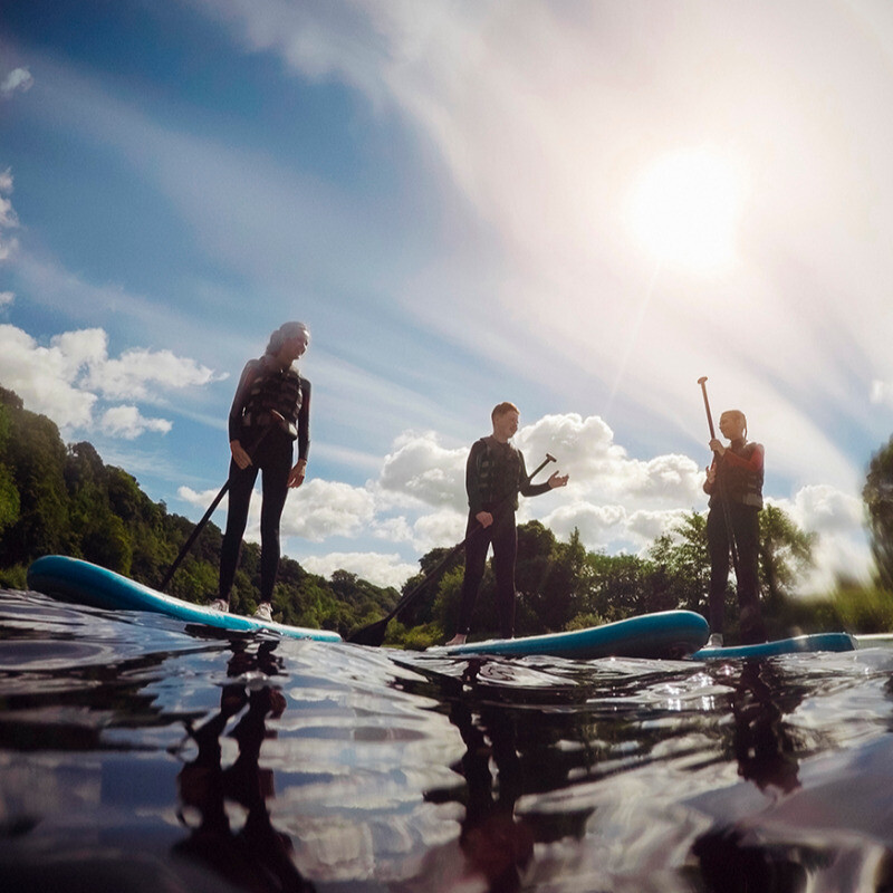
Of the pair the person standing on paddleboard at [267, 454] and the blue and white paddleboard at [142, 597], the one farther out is the person standing on paddleboard.
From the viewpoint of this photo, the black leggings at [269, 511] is 4.8 m away.
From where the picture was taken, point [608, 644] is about 4.2 m away.
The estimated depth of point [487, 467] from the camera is 5.4 m.
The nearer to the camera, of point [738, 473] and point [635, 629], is point [635, 629].
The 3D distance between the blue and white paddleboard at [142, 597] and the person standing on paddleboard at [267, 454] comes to 1.3 m.
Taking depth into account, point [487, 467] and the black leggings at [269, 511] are 1.5 m apart.
